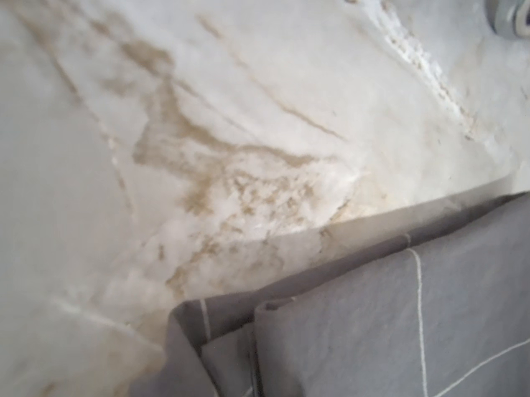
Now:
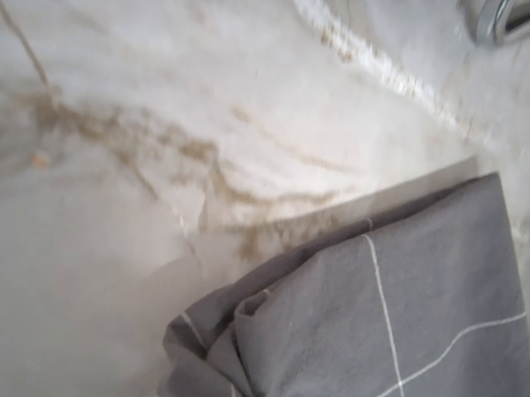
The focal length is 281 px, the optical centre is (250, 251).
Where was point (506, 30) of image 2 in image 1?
[527, 22]
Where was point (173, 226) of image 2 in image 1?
[99, 148]
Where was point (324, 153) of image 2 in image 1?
[307, 106]
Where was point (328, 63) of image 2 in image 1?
[329, 1]
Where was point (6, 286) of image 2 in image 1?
out of view
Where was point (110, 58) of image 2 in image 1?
out of view
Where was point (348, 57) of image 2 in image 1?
[352, 0]
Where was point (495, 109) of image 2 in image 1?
[502, 111]
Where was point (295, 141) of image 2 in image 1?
[275, 81]
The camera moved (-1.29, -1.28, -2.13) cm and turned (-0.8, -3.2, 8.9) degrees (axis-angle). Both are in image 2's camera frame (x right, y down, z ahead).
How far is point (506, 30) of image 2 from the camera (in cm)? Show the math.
Same point in image 1: (527, 22)
Lens distortion: small, but non-square pixels can throw off triangulation
Estimated depth: about 13.6 cm
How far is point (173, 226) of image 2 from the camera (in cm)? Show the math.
Same point in image 1: (99, 148)
Lens distortion: small, but non-square pixels can throw off triangulation
Estimated depth: about 9.7 cm
